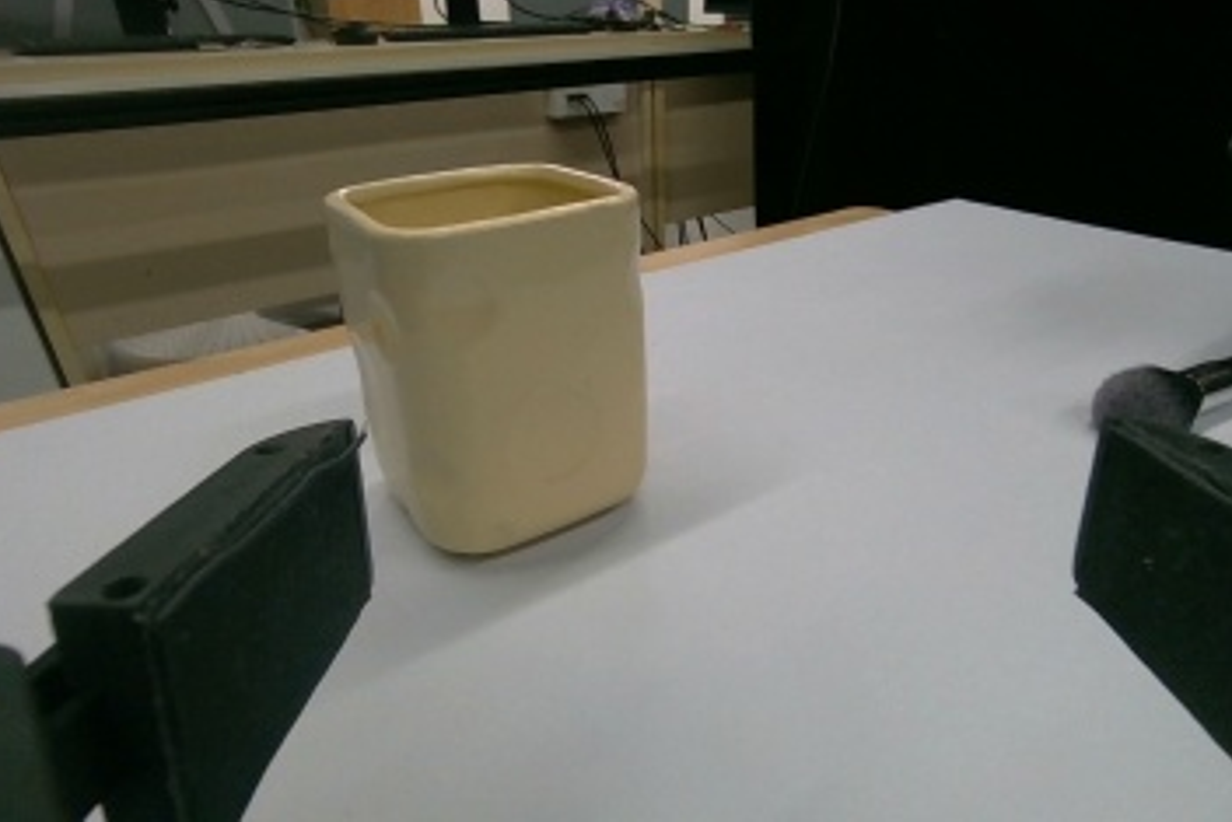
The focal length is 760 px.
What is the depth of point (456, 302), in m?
0.204
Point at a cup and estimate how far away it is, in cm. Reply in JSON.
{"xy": [495, 355], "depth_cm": 21.7}
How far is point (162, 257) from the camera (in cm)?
125.1
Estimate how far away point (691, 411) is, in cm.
33.9
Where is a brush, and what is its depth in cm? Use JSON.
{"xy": [1212, 376], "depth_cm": 30.7}
